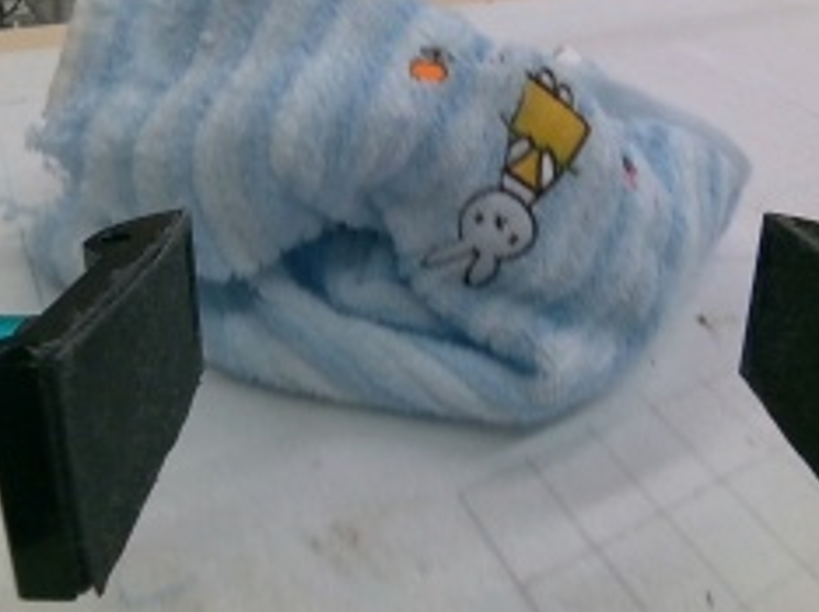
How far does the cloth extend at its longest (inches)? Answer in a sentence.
It measures roughly 6.5 inches.
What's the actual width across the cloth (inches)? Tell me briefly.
roughly 3.9 inches
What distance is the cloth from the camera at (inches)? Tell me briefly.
Approximately 7.2 inches.
